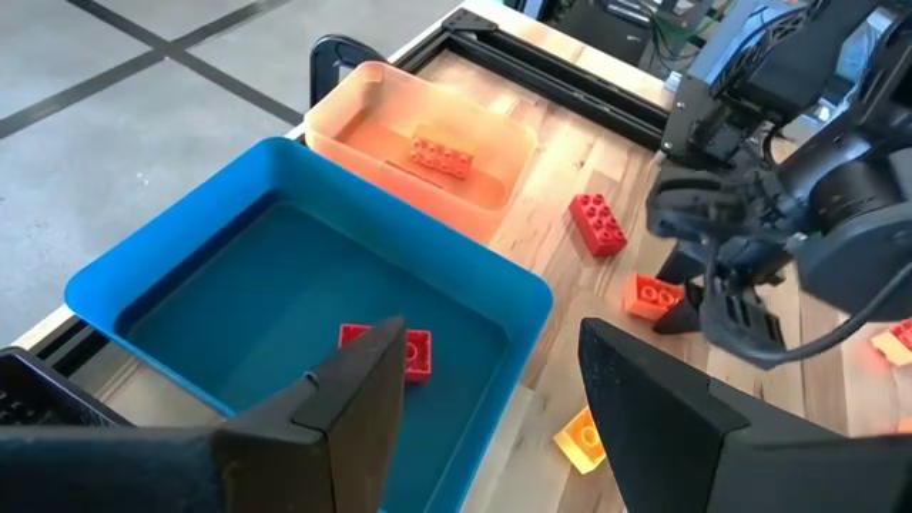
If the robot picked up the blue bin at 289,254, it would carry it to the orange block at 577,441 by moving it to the right in the frame.
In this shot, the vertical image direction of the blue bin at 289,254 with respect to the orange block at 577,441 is up.
